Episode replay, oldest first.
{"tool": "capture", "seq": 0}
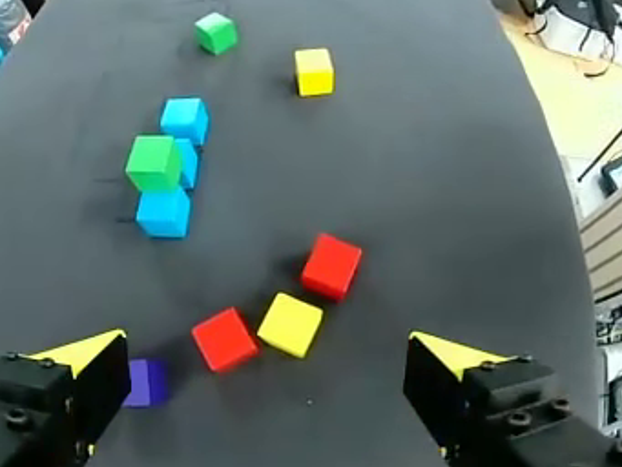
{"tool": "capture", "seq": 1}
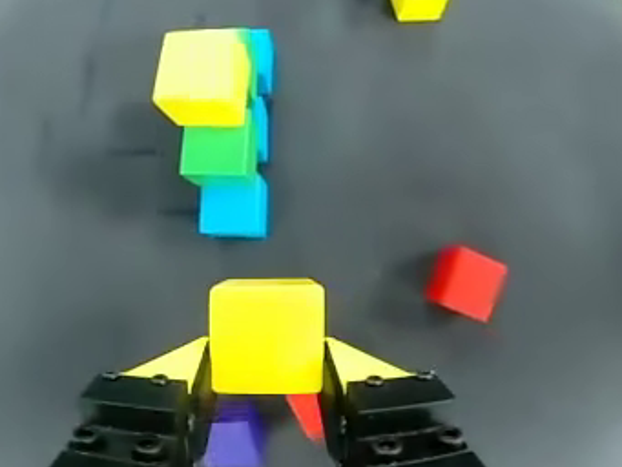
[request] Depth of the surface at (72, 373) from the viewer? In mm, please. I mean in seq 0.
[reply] Roughly 71 mm.
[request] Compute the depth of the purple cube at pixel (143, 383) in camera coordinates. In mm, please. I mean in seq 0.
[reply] Somewhere near 209 mm.
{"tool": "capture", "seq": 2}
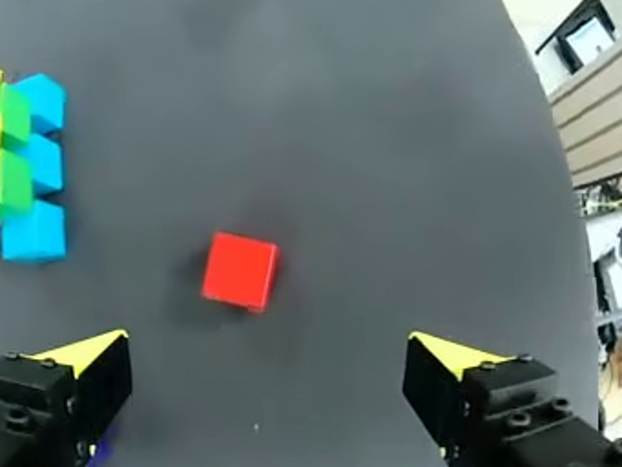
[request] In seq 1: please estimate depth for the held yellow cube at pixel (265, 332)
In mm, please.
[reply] Depth: 102 mm.
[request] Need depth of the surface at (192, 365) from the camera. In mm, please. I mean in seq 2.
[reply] Close to 198 mm.
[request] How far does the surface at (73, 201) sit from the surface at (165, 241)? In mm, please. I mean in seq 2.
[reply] Around 68 mm, point to point.
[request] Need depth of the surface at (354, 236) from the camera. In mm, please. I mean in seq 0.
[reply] Around 282 mm.
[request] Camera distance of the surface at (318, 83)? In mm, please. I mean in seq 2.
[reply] I'd estimate 219 mm.
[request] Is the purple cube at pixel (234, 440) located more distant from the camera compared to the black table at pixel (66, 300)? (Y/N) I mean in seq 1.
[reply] N
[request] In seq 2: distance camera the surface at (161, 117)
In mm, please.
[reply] Approximately 212 mm.
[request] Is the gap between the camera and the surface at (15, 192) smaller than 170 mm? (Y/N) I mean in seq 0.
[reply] N
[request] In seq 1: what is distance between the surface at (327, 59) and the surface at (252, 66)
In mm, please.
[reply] Close to 69 mm.
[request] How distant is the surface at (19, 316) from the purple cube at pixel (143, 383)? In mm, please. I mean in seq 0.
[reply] About 147 mm.
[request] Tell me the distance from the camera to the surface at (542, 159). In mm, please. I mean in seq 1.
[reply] Maybe 216 mm.
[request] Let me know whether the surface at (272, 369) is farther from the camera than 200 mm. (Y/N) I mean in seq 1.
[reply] N
